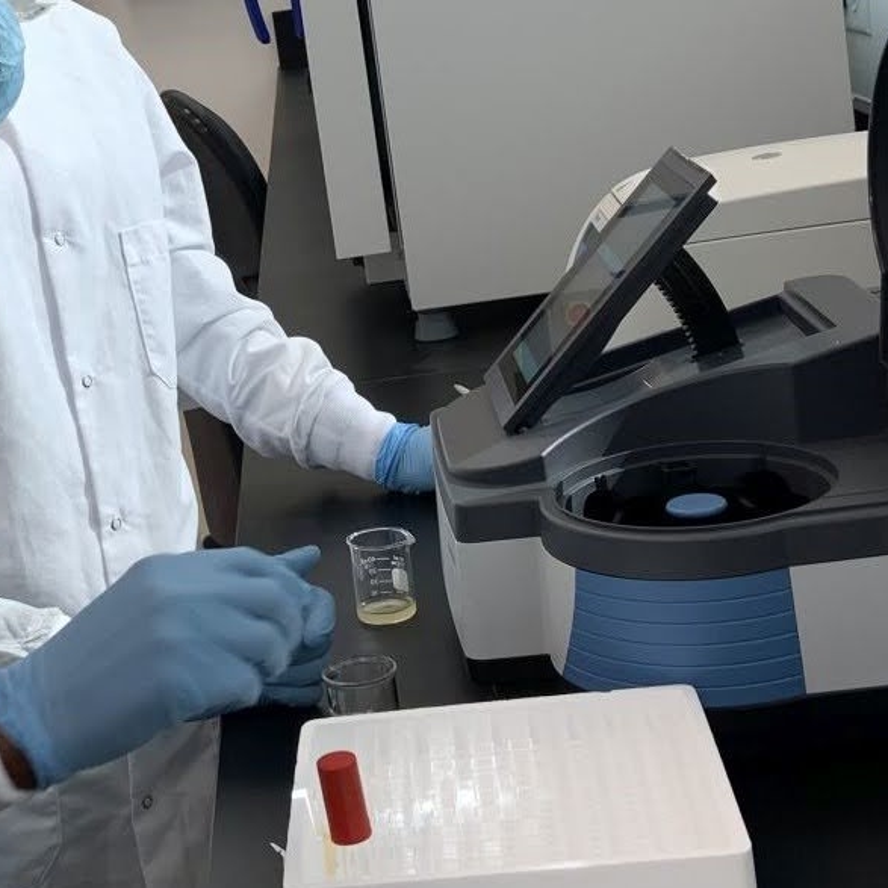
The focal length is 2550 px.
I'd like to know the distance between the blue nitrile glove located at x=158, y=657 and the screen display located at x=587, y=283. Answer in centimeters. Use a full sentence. Taking depth into account, the blue nitrile glove located at x=158, y=657 and the screen display located at x=587, y=283 are 36 cm apart.
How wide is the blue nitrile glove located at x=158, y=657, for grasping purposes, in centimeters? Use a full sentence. The blue nitrile glove located at x=158, y=657 has a width of 8 cm.
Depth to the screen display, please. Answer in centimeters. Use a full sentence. From where the picture was taken, the screen display is about 151 cm away.
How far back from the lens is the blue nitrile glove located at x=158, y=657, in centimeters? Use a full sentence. The blue nitrile glove located at x=158, y=657 sits 136 cm from the camera.
